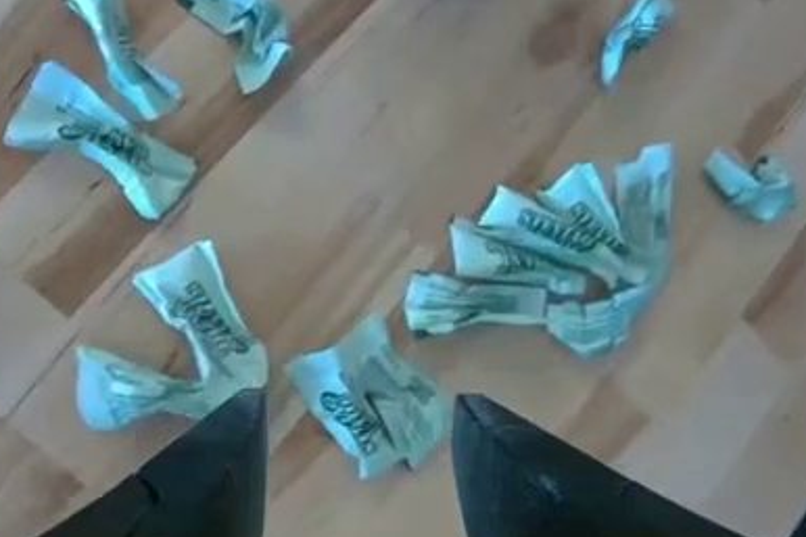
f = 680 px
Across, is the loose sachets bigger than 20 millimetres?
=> yes
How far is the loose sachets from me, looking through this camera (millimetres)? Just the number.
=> 258
